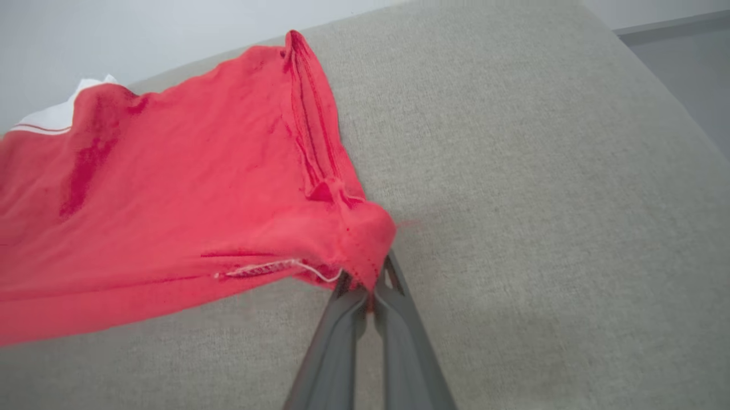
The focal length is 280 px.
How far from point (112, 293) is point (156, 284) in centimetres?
4.5

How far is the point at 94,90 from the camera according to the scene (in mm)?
262

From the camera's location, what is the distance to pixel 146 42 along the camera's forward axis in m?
0.498

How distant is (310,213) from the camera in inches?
7.61

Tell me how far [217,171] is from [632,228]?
0.304m

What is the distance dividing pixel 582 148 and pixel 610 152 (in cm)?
1.8

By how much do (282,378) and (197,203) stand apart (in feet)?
0.482

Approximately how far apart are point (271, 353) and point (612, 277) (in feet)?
0.703

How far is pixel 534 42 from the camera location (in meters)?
0.265

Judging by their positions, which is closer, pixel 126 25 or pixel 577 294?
pixel 577 294

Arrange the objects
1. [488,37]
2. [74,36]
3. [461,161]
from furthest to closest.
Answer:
[74,36], [488,37], [461,161]

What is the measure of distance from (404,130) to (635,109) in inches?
7.04

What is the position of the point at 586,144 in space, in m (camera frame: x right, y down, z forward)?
(0.163, -0.044, 0.200)

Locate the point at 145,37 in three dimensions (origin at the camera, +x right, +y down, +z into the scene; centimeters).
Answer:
(-39.7, -30.5, 49.2)

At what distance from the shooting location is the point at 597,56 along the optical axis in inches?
9.44

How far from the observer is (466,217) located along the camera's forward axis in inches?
7.50

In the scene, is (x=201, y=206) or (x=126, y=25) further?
(x=126, y=25)

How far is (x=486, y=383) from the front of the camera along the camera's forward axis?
15.2cm

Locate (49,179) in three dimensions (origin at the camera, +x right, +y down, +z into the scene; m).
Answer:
(-0.302, -0.024, 0.255)

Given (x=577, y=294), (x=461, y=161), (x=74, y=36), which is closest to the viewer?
(x=577, y=294)

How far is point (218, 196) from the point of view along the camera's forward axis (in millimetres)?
224

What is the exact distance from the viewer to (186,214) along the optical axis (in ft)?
0.728
